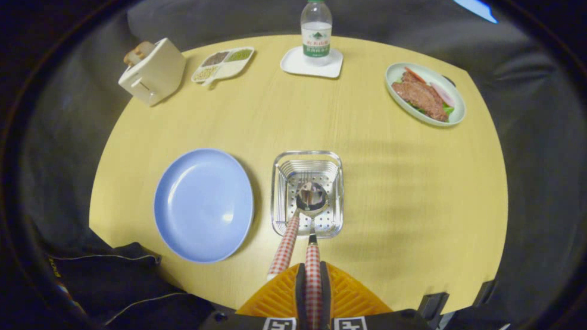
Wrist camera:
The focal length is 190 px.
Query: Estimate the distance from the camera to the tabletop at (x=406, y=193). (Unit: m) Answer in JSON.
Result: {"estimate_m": 0.297}
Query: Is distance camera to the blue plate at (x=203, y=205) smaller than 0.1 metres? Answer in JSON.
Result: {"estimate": false}
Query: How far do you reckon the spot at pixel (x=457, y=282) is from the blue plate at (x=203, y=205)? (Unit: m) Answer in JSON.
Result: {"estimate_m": 0.541}
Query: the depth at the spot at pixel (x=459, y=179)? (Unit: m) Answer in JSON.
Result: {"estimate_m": 0.290}
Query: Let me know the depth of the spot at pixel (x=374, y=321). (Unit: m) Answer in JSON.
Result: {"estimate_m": 0.049}
